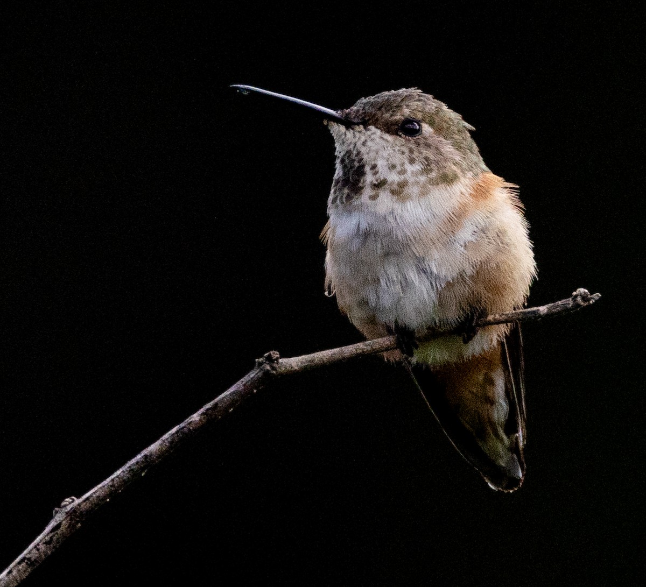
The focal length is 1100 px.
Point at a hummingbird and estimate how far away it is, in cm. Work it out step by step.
Location: (433, 266)
Endpoints: (372, 98), (514, 489)
Apparent size = sqrt((514 - 372)^2 + (489 - 98)^2) = 416 px
Real size ≈ 5.6 cm
Depth = focal length * real size / apparent size = 1100 * 5.6 / 416 = 14.8 cm
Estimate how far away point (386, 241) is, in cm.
14.3
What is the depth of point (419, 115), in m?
0.150
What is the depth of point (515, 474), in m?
0.167
